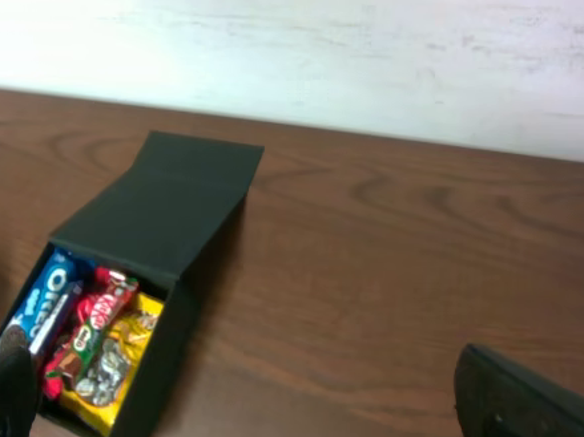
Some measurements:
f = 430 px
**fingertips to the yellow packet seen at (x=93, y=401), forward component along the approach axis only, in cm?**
26.9

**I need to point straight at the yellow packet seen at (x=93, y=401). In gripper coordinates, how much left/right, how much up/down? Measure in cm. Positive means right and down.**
-16.0, 30.1

